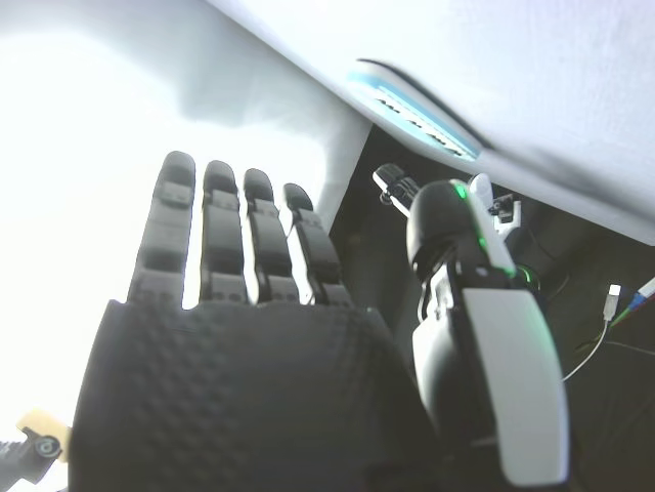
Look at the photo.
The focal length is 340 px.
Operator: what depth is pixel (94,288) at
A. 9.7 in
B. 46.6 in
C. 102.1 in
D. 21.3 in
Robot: D
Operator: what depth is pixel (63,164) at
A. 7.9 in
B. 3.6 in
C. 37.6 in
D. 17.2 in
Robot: D
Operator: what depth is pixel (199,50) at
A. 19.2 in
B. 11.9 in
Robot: A
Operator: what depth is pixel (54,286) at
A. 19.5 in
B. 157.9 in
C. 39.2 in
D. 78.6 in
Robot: A
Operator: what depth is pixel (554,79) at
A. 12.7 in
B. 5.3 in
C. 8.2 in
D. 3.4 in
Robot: C
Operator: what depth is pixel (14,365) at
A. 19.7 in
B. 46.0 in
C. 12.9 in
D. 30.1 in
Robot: A
